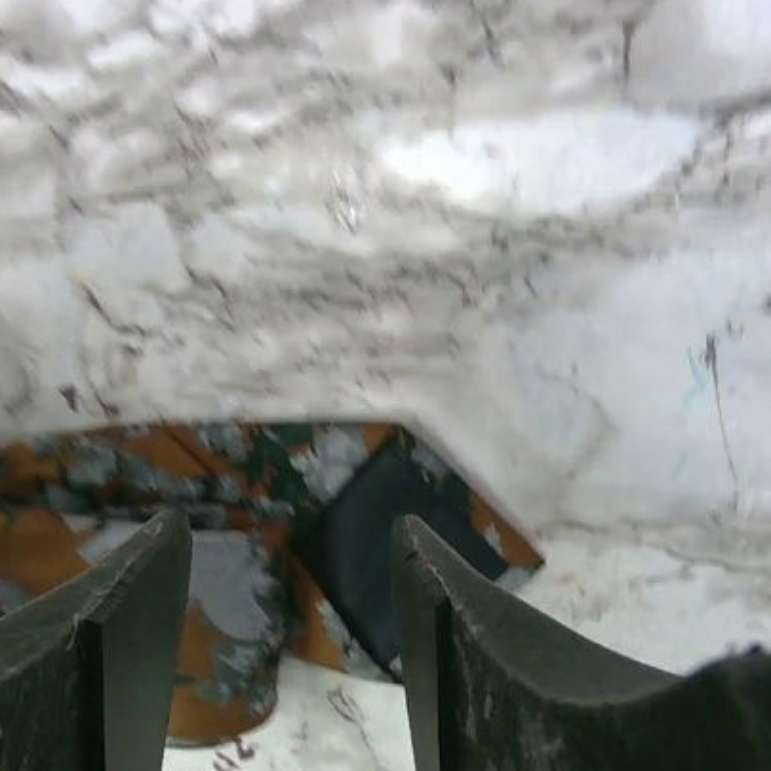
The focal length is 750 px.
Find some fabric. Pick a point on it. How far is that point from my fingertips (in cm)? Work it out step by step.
Where the fingertips would meet: pixel (287, 533), depth: about 14.9 cm
Fabric: pixel (16, 516), depth: about 19.9 cm
Forward = object depth - fingertip depth = 19.9 - 14.9 = 5.0 cm
Right of the fingertips: about -7.4 cm
Down from the fingertips: about 0.2 cm
Straight-line distance = sqrt(forward^2 + right^2 + down^2) = sqrt(5.0^2 + (-7.4)^2 + 0.2^2) = 8.9 cm
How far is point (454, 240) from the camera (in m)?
0.195
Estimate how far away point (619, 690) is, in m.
0.062
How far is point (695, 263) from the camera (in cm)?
17.5
